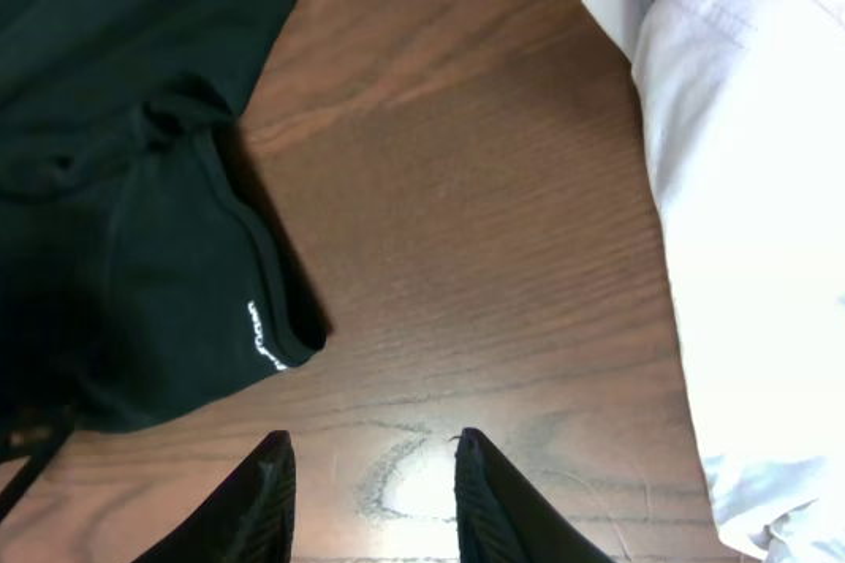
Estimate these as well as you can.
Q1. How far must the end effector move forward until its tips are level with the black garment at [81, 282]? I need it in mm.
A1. 246

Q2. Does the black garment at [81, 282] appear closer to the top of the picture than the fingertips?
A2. yes

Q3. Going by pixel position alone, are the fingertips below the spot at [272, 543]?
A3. no

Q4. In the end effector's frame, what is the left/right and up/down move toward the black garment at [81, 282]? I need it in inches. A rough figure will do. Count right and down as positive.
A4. (-8, 3)

